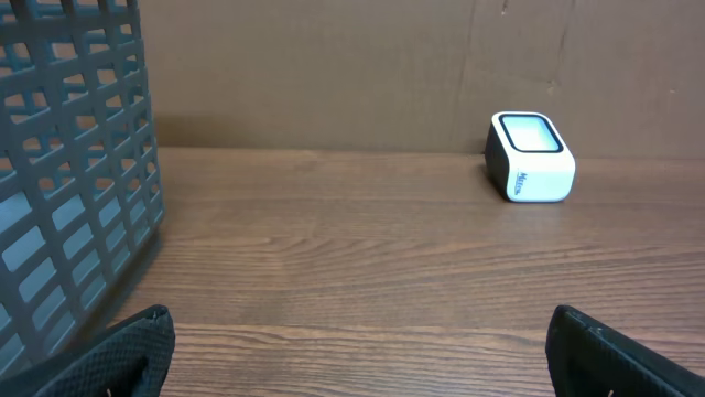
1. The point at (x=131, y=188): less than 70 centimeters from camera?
yes
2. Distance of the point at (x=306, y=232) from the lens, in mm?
~415 millimeters
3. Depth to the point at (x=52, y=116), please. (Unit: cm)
~20.3 centimeters
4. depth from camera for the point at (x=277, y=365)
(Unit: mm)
~269 millimeters
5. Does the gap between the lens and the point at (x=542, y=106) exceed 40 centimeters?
yes
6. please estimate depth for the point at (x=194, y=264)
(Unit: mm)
~363 millimeters
